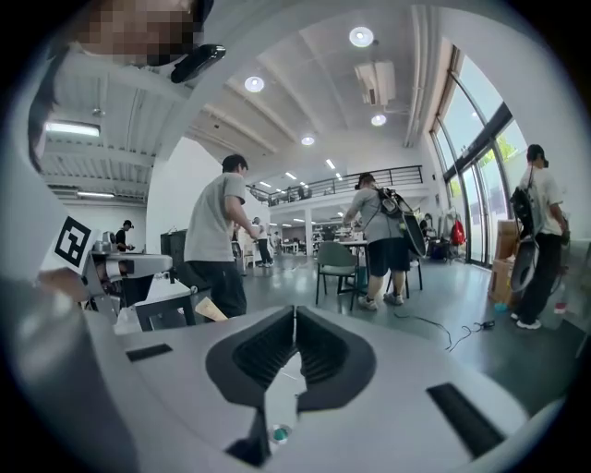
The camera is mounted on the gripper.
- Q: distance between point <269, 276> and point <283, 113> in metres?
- Somewhere around 6.85 m.
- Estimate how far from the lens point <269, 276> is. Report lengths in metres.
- 3.17 m.
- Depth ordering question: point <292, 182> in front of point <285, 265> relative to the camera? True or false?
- false
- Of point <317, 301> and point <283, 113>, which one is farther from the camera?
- Probably point <283, 113>.
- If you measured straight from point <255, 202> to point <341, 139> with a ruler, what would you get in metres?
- Somewhere around 5.42 m.
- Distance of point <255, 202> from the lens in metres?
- Depth: 4.96 m.
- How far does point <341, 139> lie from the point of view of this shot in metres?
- Maybe 6.14 m.
